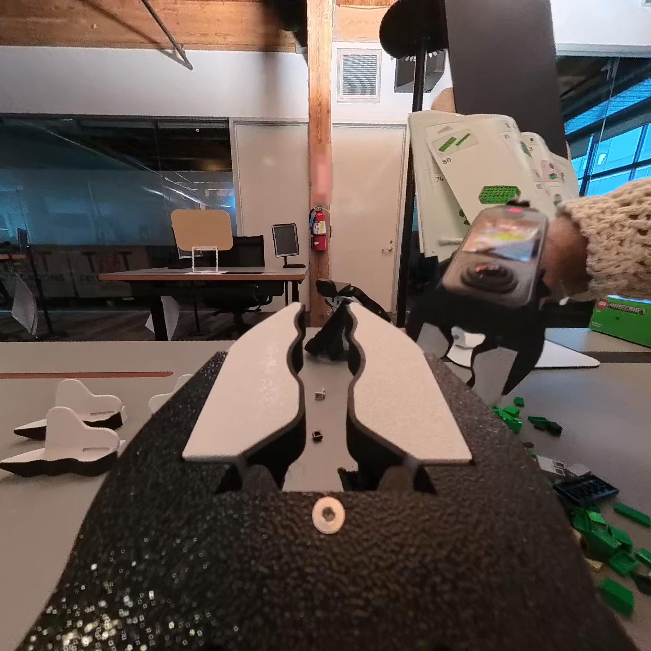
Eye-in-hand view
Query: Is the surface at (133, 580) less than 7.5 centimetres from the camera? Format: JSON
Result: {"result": true}
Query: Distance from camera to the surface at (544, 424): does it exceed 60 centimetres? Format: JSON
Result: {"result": false}
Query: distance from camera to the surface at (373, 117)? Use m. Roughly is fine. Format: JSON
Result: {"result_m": 3.31}
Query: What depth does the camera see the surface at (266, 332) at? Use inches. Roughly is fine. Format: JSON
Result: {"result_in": 4}
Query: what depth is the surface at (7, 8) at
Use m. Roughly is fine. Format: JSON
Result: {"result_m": 2.90}
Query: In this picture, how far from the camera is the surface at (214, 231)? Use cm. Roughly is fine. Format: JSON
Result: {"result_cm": 167}
